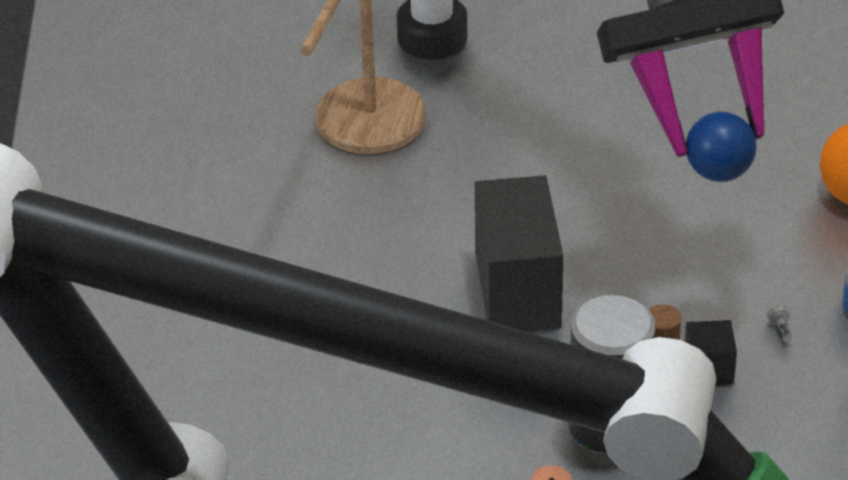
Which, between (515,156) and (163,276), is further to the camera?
(515,156)

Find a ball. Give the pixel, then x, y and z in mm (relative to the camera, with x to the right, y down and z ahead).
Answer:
[721, 146], at (235, -74, 1887)

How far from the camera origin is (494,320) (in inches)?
79.63

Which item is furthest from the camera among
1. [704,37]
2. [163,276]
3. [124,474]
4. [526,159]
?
[526,159]

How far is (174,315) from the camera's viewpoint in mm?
2059

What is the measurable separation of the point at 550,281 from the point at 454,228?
16.3 cm

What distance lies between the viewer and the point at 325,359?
6.614ft

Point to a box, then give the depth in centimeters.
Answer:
(519,253), 198.3 centimeters

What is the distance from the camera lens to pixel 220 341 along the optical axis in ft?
6.674

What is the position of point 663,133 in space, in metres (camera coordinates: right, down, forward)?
(0.223, -0.099, 2.225)

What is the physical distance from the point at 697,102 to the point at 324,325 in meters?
0.796

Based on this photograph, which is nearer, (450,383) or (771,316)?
(450,383)

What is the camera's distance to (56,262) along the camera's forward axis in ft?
5.035

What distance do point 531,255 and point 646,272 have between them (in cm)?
15.0

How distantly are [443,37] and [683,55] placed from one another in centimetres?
23.3

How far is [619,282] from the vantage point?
2078 millimetres

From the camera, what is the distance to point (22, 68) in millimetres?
3825

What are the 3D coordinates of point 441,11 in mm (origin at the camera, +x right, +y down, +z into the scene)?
(17, -219, 2291)

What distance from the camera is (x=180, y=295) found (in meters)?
1.545
